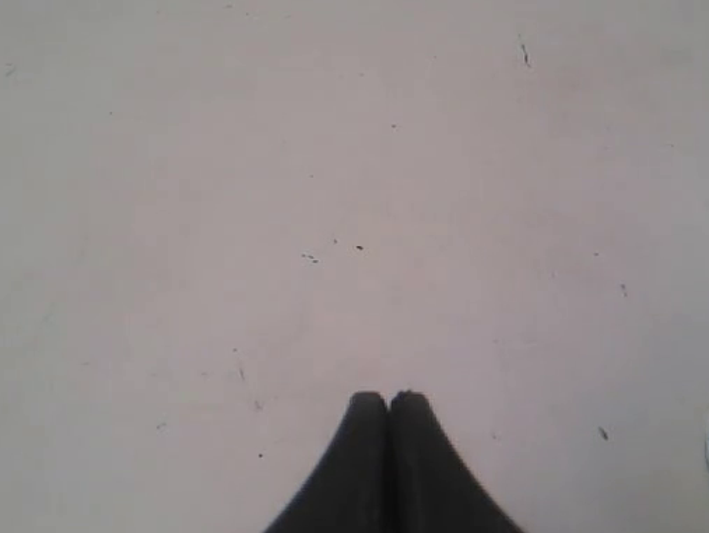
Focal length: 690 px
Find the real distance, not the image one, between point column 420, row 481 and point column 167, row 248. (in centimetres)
I'd say 24.3 centimetres.

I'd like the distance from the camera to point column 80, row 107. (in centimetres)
The camera is 38.3 centimetres from point column 80, row 107.

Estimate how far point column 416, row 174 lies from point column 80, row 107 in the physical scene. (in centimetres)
Roughly 18.8 centimetres.

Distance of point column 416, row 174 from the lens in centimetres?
It's roughly 34.8 centimetres from the lens.

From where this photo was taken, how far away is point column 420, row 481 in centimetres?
Roughly 8.6 centimetres.

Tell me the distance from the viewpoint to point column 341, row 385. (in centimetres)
Approximately 25.8 centimetres.

